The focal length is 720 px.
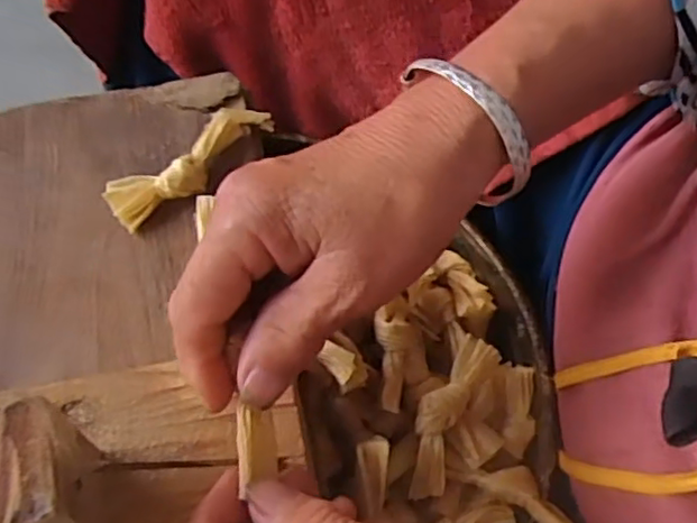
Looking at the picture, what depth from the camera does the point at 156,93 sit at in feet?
1.276

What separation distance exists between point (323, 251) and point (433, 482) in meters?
0.155

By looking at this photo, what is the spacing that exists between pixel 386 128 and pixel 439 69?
3.2 centimetres

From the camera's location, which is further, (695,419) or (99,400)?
(99,400)

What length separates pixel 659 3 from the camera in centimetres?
26.8

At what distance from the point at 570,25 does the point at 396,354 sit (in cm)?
17.0

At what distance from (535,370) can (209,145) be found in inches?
7.85

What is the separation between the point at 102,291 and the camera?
0.343 m

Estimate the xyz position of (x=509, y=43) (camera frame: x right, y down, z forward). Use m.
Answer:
(0.058, -0.079, 0.262)

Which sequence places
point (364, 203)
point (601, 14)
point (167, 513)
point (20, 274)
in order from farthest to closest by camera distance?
1. point (20, 274)
2. point (167, 513)
3. point (601, 14)
4. point (364, 203)

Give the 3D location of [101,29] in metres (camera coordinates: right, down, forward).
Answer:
(-0.155, -0.145, 0.453)

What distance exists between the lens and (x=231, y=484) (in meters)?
0.243

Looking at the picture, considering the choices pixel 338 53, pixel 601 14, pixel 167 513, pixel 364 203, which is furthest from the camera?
pixel 338 53

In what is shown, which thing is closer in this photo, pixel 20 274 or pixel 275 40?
pixel 20 274

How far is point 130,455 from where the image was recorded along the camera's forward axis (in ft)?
0.980

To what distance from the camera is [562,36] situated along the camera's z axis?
25.9cm

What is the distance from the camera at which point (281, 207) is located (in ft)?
0.767

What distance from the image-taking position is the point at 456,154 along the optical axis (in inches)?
9.58

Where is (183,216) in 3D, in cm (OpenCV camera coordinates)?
(-8.3, -2.3, 36.2)

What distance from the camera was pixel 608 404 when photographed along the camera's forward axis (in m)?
0.309

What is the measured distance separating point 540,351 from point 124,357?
0.662ft

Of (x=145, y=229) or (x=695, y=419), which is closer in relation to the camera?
(x=695, y=419)
